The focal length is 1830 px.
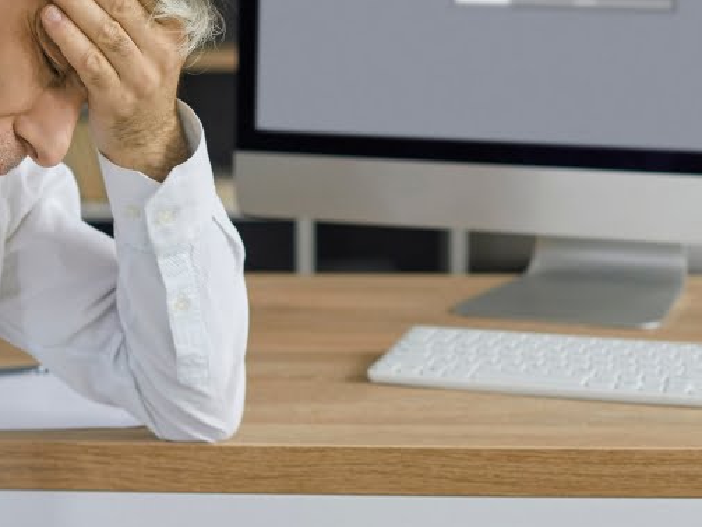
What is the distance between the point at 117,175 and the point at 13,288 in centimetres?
18

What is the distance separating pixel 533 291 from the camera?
1620 mm

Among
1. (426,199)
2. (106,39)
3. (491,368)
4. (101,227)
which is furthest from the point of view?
(101,227)

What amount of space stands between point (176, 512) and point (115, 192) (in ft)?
0.73

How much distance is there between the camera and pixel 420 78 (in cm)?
161

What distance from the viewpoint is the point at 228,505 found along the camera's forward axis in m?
1.23

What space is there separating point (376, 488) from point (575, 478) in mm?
131

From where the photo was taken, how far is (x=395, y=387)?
137cm

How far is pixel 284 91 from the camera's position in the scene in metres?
1.64

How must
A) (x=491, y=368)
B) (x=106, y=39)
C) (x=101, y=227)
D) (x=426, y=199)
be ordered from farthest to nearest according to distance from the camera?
1. (x=101, y=227)
2. (x=426, y=199)
3. (x=491, y=368)
4. (x=106, y=39)

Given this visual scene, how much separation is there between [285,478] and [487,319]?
39 centimetres

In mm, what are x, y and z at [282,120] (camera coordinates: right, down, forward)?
(-62, -129, 1646)

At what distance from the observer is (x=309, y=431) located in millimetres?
1252

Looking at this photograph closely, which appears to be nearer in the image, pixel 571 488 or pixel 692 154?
pixel 571 488

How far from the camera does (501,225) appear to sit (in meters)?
1.61

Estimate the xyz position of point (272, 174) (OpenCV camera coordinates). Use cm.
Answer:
(-7, -8, 166)

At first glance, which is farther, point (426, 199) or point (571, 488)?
point (426, 199)

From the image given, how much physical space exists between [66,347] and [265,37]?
45cm

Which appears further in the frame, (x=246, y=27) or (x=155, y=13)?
(x=246, y=27)

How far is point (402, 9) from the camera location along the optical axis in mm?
1609

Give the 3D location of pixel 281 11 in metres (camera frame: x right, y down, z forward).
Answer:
(-0.06, -0.23, 1.63)

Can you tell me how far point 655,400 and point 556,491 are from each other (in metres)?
0.14

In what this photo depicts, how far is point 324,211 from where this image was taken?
1.64m
